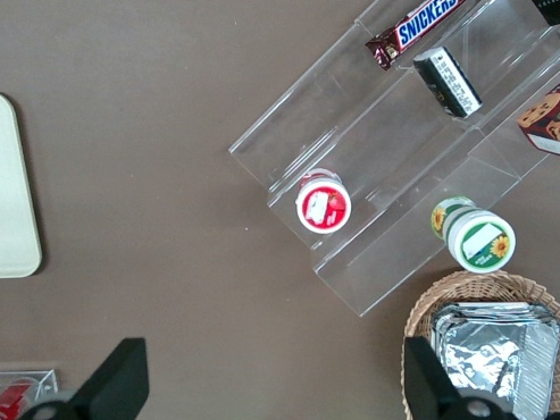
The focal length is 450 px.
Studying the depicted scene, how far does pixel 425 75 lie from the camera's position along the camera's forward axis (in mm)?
415

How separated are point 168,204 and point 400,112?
0.33 metres

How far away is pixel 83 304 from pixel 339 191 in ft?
1.50

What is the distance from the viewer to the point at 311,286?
0.65 metres

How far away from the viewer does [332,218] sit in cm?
41.1

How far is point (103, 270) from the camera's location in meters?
0.66

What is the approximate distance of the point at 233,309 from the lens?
66.5 centimetres

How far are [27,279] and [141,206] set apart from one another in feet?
0.66

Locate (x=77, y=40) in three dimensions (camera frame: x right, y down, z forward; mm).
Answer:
(-251, -212, 569)

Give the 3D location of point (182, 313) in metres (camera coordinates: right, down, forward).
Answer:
(-0.140, 0.150, 0.671)

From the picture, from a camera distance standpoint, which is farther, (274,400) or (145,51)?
(274,400)

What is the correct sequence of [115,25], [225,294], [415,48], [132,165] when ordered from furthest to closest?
[225,294] → [132,165] → [115,25] → [415,48]

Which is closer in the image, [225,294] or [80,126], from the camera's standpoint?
[80,126]

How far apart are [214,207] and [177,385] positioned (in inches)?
11.29

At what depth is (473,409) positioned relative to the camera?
0.332 ft

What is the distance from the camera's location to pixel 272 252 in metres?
0.64

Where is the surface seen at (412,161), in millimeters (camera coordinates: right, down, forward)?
(177, -64, 589)

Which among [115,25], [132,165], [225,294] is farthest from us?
[225,294]

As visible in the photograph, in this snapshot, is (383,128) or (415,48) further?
(383,128)

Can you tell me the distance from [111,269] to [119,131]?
19.8cm

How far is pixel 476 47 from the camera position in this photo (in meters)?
0.55

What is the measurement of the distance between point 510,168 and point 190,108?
0.40 meters

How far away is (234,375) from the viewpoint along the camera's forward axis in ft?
2.29
